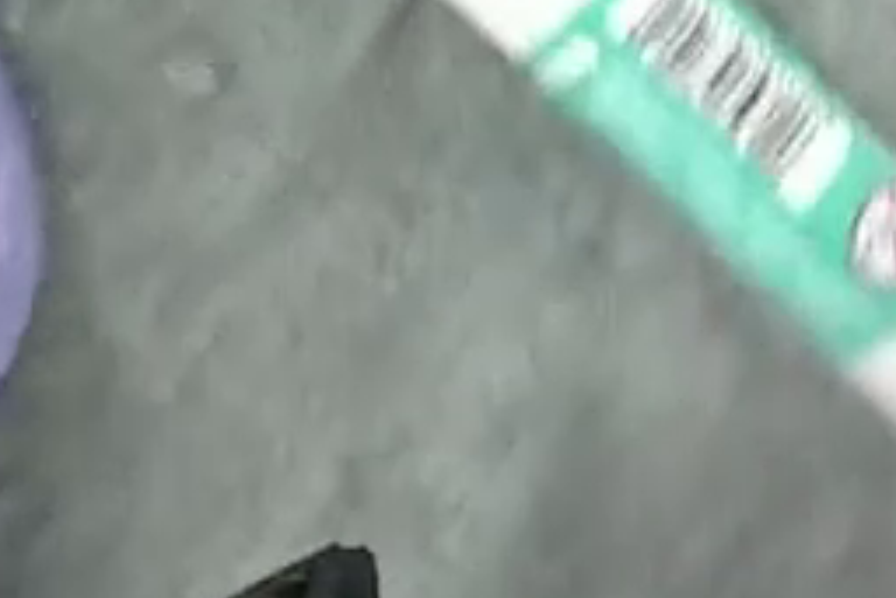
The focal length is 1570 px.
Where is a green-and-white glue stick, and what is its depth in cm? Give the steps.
Pixel: (754, 145)
Edge pixels: (696, 225), (830, 91)
Apparent size = sqrt((830 - 696)^2 + (225 - 91)^2) = 190 px
Actual size ≈ 2.0 cm
Distance from the camera = focal length * actual size / apparent size = 1570 * 2.0 / 190 = 16.5 cm
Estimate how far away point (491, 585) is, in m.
0.177
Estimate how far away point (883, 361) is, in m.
0.166
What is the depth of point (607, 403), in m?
0.176
